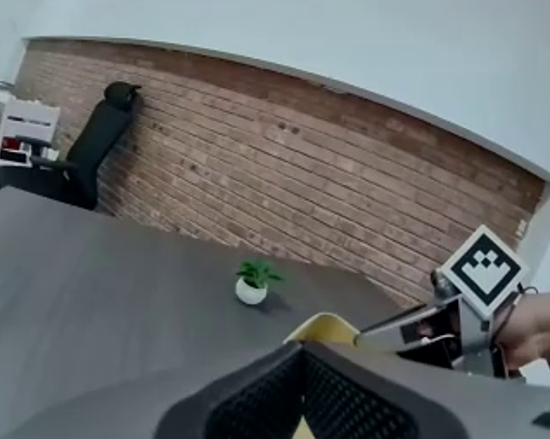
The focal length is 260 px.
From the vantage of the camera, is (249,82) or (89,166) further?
(89,166)

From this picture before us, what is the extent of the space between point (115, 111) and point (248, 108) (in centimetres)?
86.0

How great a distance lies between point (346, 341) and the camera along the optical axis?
11.07 inches

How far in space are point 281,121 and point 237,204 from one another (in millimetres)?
442

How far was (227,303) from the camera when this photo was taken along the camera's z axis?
0.498m

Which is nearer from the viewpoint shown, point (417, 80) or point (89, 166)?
point (417, 80)

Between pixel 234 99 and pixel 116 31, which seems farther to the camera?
pixel 116 31

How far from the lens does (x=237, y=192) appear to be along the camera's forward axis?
1247mm

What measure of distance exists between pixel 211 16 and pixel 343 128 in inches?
35.87

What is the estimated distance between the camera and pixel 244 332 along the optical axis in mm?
433

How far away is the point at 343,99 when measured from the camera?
1.036m

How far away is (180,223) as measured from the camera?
1.391 metres

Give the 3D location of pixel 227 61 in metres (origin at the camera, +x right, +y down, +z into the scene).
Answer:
(-0.262, -0.837, 1.247)

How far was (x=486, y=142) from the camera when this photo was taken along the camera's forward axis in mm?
742

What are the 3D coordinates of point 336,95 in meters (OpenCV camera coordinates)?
(0.262, -0.541, 1.046)

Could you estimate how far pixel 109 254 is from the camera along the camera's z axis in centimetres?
47.6

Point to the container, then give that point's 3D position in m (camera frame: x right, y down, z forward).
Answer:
(326, 329), at (0.059, 0.130, 0.291)

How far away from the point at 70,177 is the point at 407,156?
1879mm
